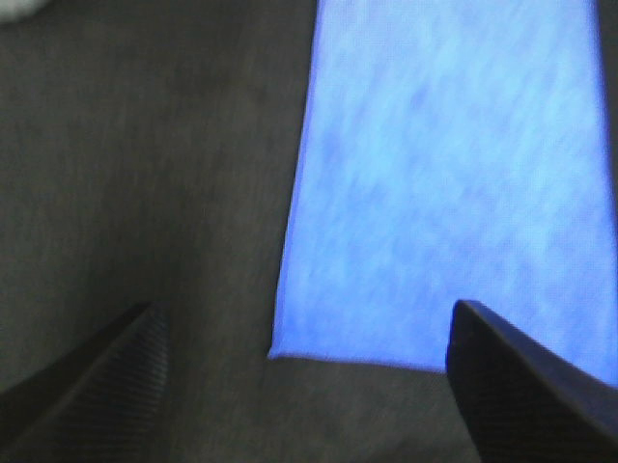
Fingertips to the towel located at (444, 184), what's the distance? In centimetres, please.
Around 29.7 cm

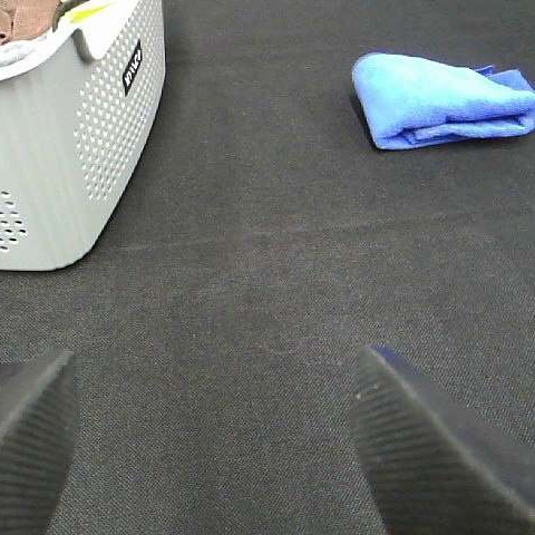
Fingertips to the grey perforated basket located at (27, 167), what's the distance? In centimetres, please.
Around 28.0 cm

